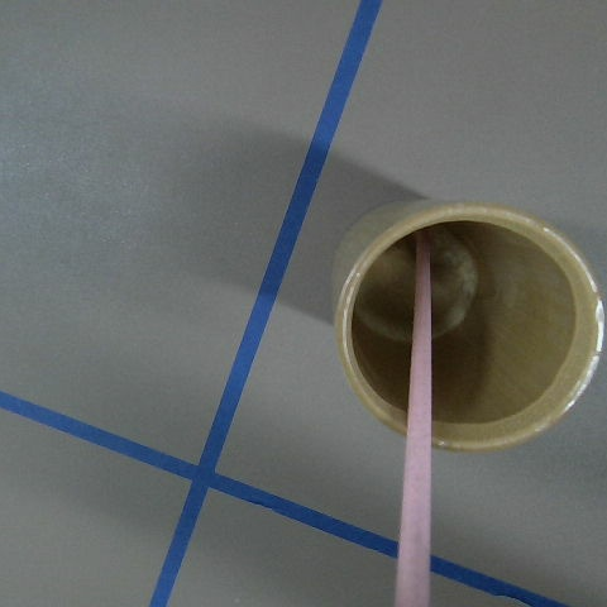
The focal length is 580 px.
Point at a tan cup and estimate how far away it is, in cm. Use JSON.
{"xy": [517, 312], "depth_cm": 23.8}
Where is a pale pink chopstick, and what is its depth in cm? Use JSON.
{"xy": [414, 531], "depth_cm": 15.5}
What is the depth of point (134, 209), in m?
0.32
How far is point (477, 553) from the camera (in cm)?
32.9
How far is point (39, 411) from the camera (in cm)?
34.5
